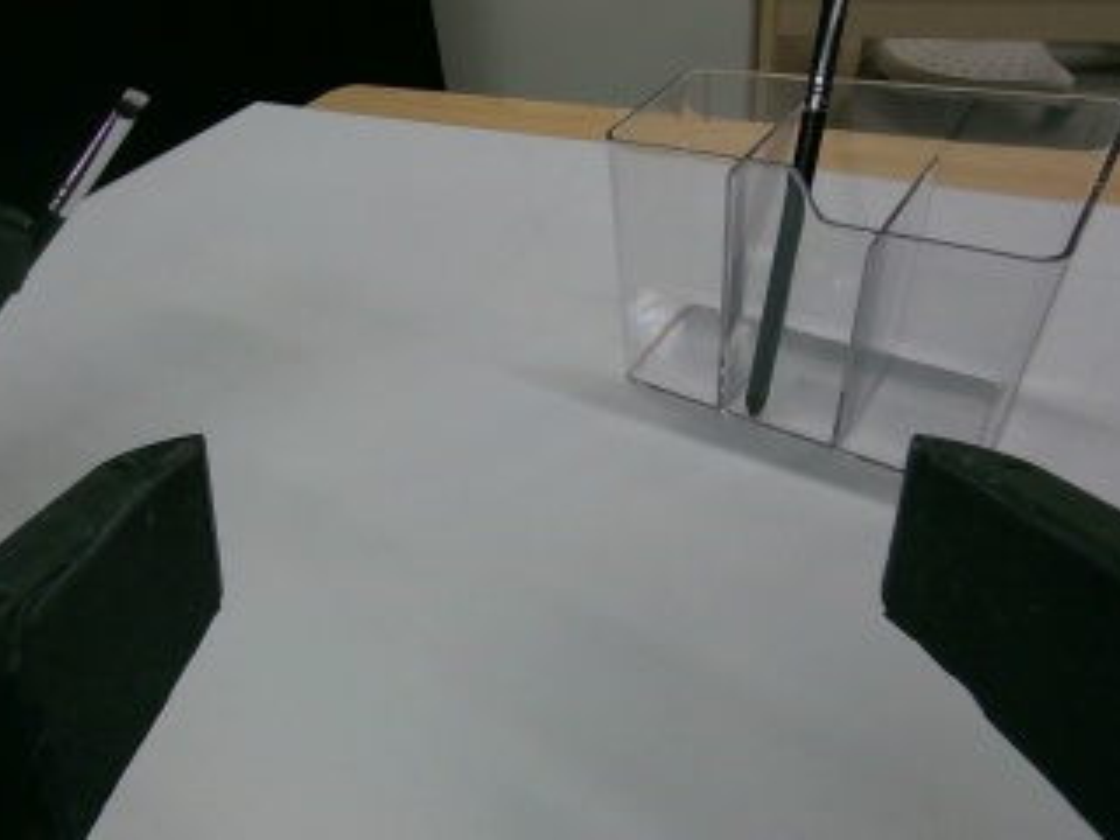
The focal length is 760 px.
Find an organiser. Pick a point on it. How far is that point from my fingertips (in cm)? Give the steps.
Where the fingertips would meet: at (541, 463), depth ≈ 11.2 cm
Organiser: at (943, 208), depth ≈ 24.3 cm
Ahead = object depth - fingertip depth = 24.3 - 11.2 = 13.1 cm
Right of the fingertips ≈ 14.0 cm
Down from the fingertips ≈ -7.4 cm
Total distance = √(ahead² + right² + down²) = √(13.1² + 14.0² + (-7.4)²) = 20.6 cm
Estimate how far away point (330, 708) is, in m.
0.222
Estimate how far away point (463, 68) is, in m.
1.761
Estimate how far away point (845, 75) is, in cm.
173.7
